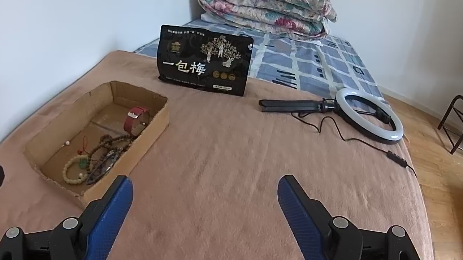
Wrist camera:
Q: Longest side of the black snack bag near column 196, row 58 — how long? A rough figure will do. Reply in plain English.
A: Roughly 24 cm at its longest.
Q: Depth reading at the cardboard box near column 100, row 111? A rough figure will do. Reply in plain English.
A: The camera is 47 cm from the cardboard box near column 100, row 111.
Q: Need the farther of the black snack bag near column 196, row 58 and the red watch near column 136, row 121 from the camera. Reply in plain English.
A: The more distant is the black snack bag.
